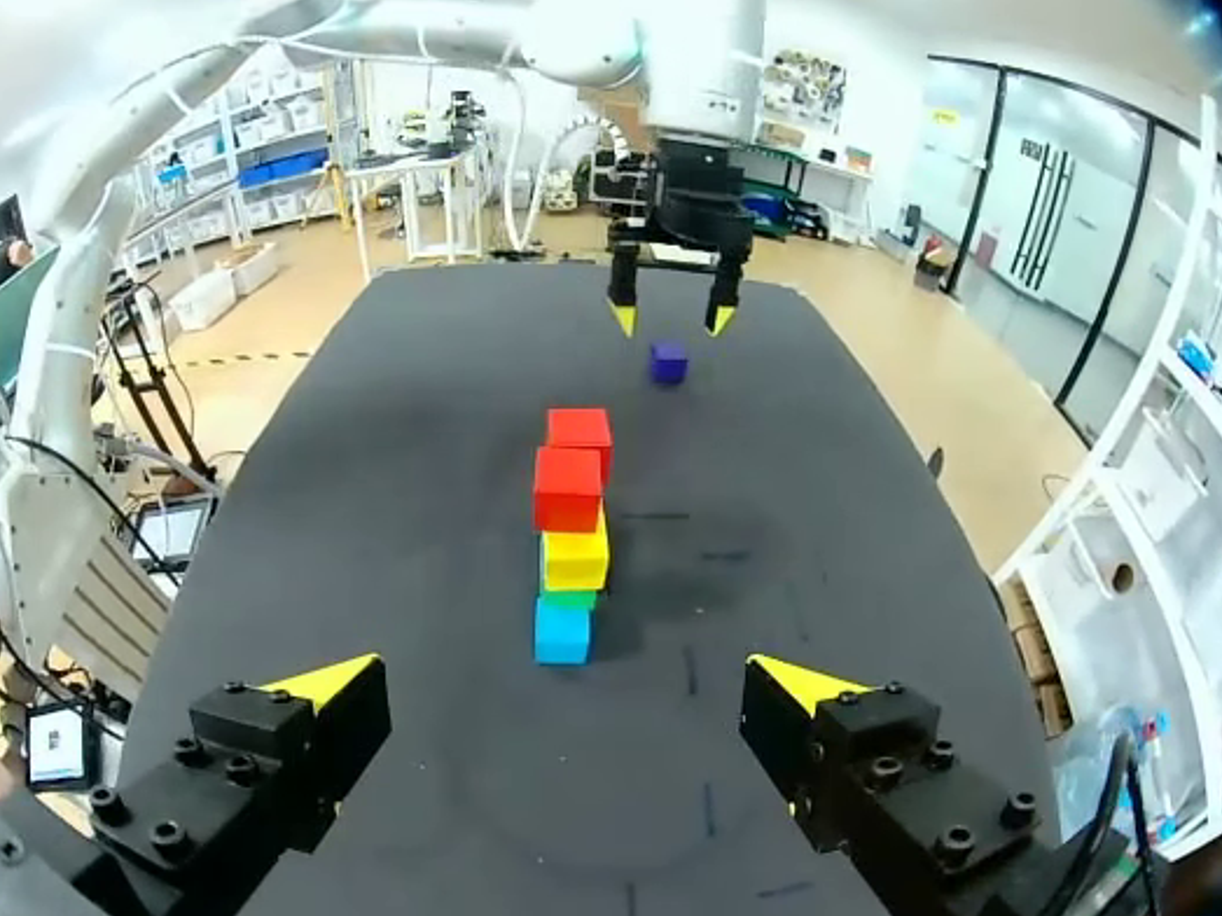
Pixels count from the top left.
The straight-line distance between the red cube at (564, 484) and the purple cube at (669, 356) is 29.8cm.
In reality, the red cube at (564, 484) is 3.1cm wide.
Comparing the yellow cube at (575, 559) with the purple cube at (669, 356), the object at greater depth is the purple cube.
